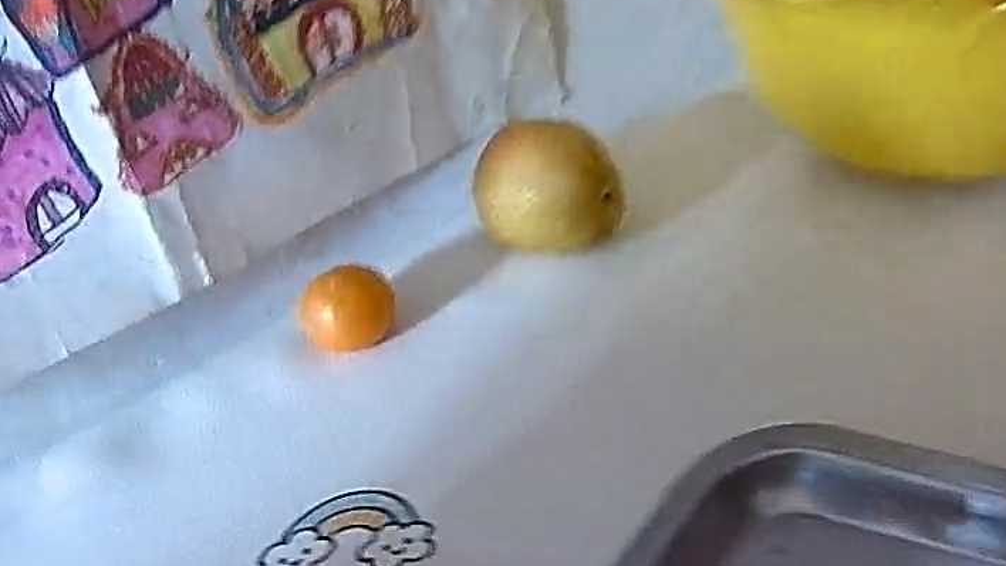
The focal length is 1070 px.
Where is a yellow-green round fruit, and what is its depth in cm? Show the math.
Position in the image: (549, 185)
Endpoints: (472, 186), (623, 186)
Apparent size = 623 − 472 = 151 px
Physical size ≈ 5.8 cm
Distance from the camera = focal length × physical size / apparent size = 1070 × 5.8 / 151 = 41.1 cm
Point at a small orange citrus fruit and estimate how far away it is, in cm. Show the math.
Position in the image: (350, 306)
Endpoints: (297, 308), (397, 308)
Apparent size = 397 − 297 = 100 px
Physical size ≈ 3.7 cm
Distance from the camera = focal length × physical size / apparent size = 1070 × 3.7 / 100 = 39.6 cm
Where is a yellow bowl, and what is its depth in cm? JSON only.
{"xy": [932, 83], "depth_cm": 30.8}
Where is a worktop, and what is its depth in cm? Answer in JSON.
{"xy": [861, 339], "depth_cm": 31.8}
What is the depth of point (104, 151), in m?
0.370
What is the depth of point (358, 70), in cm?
39.6
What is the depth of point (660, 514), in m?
0.282
